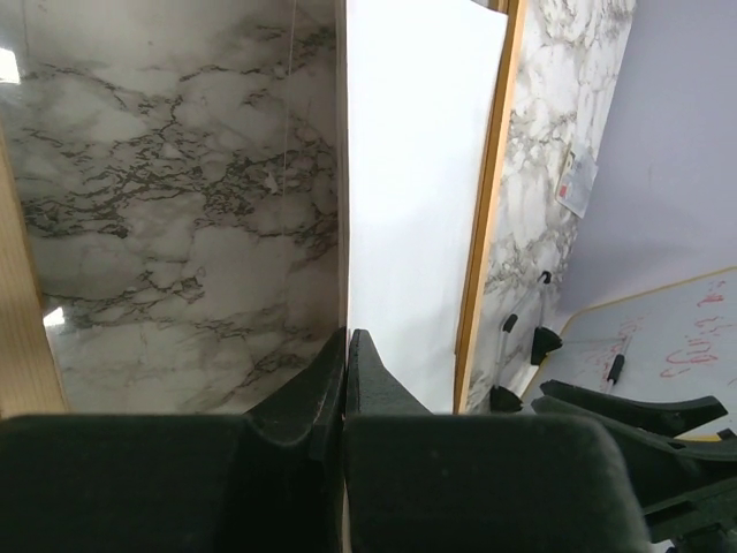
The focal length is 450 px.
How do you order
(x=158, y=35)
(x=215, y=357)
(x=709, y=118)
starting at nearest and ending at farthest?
(x=158, y=35)
(x=215, y=357)
(x=709, y=118)

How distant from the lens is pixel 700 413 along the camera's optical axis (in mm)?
318

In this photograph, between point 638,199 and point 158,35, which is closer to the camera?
point 158,35

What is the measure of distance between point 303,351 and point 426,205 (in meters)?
0.126

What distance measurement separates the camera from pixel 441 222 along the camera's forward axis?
1.062 ft

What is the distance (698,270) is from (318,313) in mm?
659

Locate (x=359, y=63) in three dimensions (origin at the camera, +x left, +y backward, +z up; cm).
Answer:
(0.6, -21.6, 10.5)

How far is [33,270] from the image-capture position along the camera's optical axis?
0.438 feet

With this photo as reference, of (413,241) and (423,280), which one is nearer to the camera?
(413,241)

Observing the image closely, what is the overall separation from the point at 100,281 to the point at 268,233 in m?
0.075

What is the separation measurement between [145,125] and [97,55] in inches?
0.93

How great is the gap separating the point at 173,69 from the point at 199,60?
0.037ft

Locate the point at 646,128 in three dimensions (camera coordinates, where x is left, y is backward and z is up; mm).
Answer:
(-420, -684, 235)

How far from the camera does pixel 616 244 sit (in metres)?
0.719

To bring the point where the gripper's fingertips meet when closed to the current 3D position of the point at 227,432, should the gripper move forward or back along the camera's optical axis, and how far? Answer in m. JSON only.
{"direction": "back", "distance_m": 0.114}

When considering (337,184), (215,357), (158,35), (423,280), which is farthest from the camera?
(423,280)

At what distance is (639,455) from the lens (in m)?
0.266

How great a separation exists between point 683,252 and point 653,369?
27.2 cm

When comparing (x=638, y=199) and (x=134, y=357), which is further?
(x=638, y=199)

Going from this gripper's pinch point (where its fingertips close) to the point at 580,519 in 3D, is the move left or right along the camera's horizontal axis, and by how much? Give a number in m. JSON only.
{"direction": "right", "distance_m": 0.021}

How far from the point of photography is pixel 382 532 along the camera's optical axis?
0.097ft

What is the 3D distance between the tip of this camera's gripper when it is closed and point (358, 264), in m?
0.112

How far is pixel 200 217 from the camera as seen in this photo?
0.587 ft

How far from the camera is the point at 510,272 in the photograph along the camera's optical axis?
1.656 ft

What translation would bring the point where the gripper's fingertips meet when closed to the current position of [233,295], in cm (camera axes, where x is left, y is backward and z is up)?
(5.6, -5.3, 1.3)

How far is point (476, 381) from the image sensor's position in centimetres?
51.3

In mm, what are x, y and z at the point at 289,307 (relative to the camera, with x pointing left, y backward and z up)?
(43, -234, -13)
